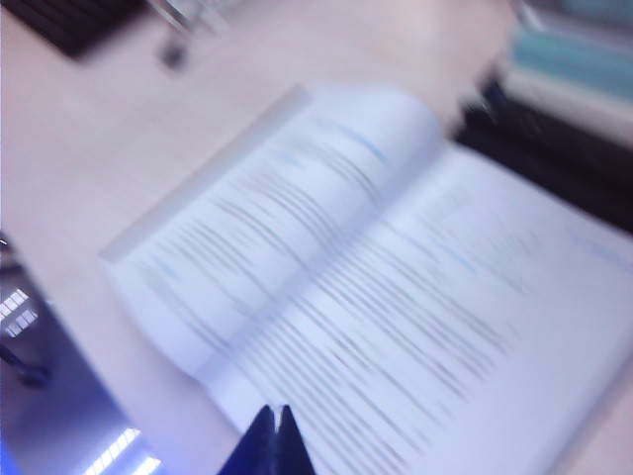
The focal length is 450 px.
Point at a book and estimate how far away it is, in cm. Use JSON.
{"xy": [357, 272], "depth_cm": 32.3}
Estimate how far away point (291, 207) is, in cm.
32.3
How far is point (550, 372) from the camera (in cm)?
26.4
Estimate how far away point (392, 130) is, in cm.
34.5
